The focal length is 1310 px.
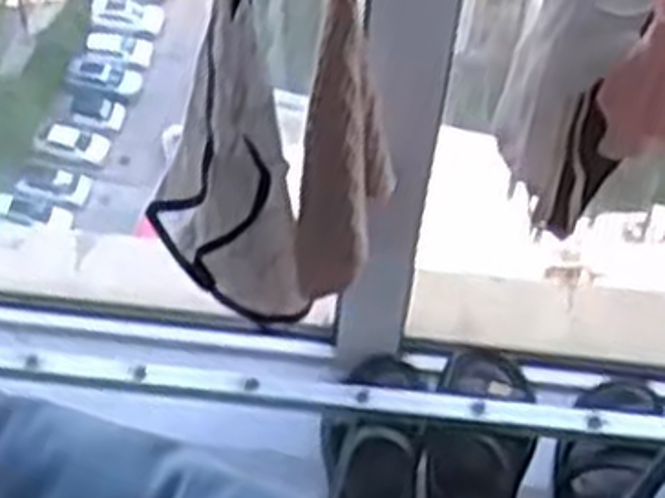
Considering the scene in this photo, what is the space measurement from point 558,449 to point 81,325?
586 millimetres

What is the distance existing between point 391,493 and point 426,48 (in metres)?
0.513

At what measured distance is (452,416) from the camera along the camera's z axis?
4.696ft

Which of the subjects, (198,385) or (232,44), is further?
(198,385)

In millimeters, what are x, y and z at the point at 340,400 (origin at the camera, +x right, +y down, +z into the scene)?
(9, 165, 1432)

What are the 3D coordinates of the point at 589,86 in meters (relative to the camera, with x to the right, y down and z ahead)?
(0.190, -0.121, 1.000)

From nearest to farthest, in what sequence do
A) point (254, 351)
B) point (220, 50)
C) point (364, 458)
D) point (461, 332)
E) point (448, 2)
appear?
point (220, 50) → point (448, 2) → point (364, 458) → point (254, 351) → point (461, 332)

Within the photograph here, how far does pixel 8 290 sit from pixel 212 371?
42.3cm

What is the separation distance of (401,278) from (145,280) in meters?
0.453

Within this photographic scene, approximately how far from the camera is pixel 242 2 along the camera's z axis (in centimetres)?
94.4

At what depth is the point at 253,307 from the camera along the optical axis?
3.963ft

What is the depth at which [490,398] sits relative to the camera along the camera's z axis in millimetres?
1453

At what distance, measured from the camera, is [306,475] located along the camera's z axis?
58.46 inches

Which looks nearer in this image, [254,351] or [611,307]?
[254,351]

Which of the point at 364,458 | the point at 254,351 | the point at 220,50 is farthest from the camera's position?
the point at 254,351

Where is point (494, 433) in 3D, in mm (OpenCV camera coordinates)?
(174, 200, 1432)

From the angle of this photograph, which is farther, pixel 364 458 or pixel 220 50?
pixel 364 458

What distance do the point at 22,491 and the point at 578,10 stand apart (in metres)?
0.520

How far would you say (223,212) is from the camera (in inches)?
42.47

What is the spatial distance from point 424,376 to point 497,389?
85mm

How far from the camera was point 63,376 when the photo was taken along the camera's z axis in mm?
1445

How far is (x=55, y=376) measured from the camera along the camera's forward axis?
4.732ft

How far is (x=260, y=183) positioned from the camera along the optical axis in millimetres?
1071
